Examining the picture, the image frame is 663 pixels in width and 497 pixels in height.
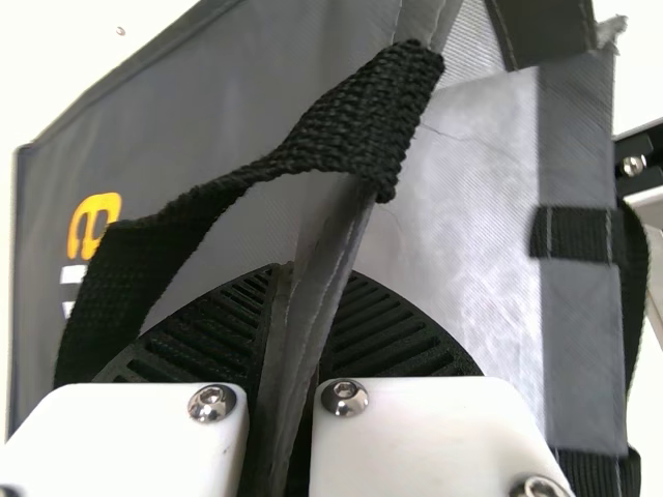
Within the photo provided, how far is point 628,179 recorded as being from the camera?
0.262 meters

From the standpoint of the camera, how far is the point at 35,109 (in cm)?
47.4

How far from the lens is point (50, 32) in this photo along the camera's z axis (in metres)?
0.508
